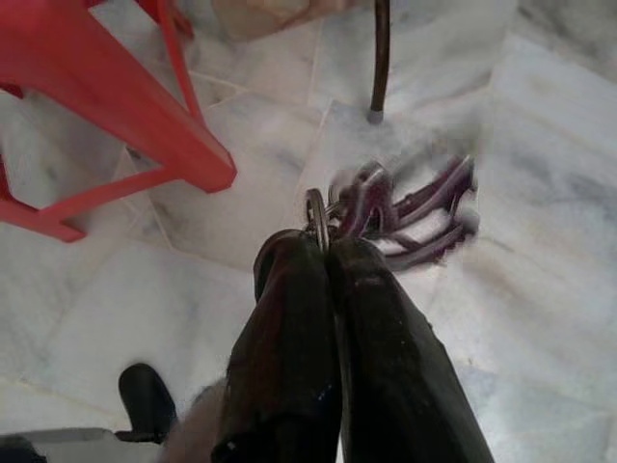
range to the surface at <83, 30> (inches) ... 13.2
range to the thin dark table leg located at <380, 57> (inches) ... 22.4
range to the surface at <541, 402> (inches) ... 24.2
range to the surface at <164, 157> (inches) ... 20.2
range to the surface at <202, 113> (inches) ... 27.9
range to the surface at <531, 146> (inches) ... 26.5
